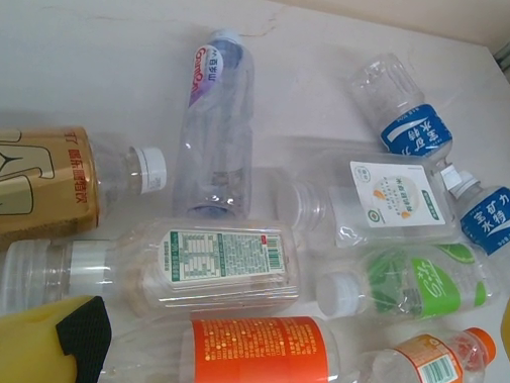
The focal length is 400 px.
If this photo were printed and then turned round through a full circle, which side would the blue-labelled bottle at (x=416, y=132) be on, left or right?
right
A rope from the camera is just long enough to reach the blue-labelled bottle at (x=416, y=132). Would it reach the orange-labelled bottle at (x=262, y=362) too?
yes
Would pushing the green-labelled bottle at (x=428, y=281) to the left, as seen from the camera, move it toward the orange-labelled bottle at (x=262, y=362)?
yes
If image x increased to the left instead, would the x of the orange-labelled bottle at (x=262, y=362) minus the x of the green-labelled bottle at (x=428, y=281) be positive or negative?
positive
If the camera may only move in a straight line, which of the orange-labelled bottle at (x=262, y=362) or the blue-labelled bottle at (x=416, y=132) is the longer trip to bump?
the blue-labelled bottle
